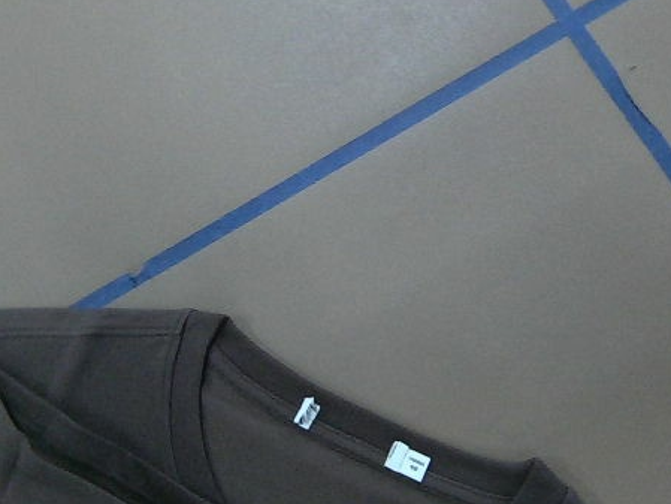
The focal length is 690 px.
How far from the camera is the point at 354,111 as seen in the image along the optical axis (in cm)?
37.1

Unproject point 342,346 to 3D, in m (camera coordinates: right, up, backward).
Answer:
(0.004, -0.047, -0.344)

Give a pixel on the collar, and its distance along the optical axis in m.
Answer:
(195, 400), 0.350 m

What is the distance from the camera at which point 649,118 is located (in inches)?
13.43

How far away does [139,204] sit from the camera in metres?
0.382

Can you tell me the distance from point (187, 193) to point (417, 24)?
15.4cm

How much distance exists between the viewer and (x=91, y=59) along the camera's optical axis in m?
0.409

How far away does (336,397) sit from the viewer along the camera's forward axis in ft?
1.108

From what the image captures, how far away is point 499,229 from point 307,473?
0.501 feet

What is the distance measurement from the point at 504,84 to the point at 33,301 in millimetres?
277

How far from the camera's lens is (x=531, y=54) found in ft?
1.180

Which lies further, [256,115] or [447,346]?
[256,115]

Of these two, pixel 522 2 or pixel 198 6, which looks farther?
pixel 198 6

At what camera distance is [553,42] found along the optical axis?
0.359 m

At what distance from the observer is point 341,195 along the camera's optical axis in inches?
14.26

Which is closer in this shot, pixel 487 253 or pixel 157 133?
pixel 487 253

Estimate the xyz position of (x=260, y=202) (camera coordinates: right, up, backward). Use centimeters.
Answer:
(-4.0, 2.6, -37.0)
